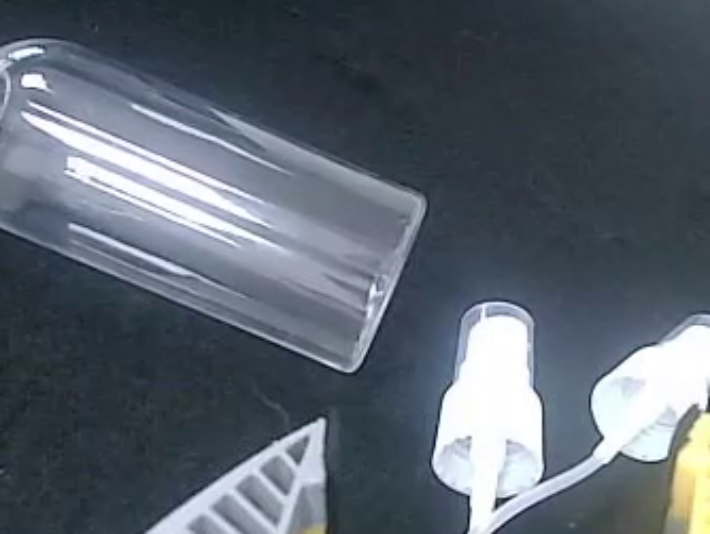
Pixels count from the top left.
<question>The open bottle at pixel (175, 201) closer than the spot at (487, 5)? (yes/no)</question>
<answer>Yes</answer>
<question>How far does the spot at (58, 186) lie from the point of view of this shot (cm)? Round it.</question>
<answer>22 cm</answer>
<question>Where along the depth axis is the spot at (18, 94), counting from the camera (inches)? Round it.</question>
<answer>9 in</answer>
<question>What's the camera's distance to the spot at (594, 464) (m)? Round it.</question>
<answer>0.23 m</answer>
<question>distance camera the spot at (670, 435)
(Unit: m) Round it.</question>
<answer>0.23 m</answer>
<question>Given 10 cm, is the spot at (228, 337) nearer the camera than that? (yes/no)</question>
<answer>No</answer>
